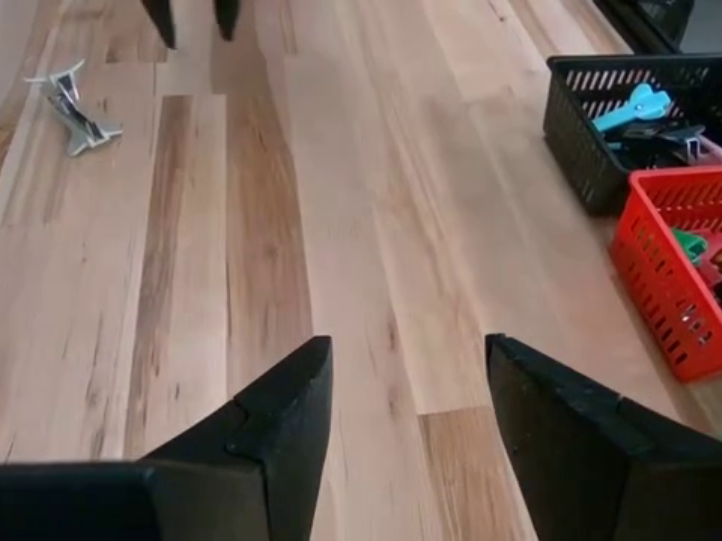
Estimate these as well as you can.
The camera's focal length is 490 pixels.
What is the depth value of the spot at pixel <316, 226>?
The depth is 293 millimeters.

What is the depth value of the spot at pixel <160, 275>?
The depth is 265 millimeters.

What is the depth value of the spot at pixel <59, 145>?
The depth is 314 millimeters.

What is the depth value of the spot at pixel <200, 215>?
The depth is 290 millimeters.

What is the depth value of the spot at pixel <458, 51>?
The depth is 413 millimeters.

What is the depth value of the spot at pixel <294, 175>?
The depth is 316 millimeters.

